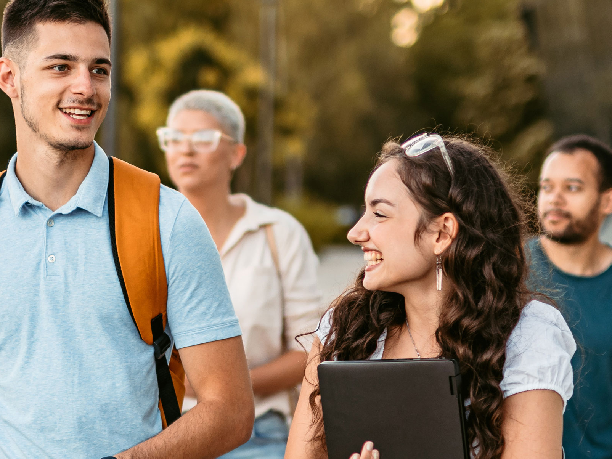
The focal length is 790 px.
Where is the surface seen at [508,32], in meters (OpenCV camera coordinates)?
(7.35, -7.18, 28.91)

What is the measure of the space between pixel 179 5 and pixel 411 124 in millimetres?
14128

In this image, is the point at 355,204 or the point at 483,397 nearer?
the point at 483,397

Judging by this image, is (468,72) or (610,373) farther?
(468,72)

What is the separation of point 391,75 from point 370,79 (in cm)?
120

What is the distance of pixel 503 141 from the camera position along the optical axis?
29239 mm

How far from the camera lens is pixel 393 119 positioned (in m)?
41.0

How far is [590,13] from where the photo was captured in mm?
16669

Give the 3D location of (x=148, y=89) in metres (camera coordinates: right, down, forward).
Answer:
(-3.96, -3.54, 19.75)

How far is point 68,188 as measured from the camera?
2351mm

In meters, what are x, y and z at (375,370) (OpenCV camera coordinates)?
(0.19, 0.39, 2.15)

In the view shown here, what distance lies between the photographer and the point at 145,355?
2245 mm

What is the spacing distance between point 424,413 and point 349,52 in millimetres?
35955

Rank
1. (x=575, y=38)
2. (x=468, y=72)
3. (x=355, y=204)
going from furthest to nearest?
1. (x=355, y=204)
2. (x=468, y=72)
3. (x=575, y=38)

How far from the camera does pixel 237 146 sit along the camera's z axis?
4.13 metres

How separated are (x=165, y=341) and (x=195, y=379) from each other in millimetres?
143

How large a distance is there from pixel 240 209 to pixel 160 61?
16.7 metres

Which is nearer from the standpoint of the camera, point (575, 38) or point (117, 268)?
point (117, 268)

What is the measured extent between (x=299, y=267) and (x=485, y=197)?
1343 mm

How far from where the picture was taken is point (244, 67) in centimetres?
2221

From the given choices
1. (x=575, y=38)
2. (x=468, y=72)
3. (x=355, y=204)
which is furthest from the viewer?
(x=355, y=204)

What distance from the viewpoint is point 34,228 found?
228 centimetres

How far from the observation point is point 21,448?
2.22 m
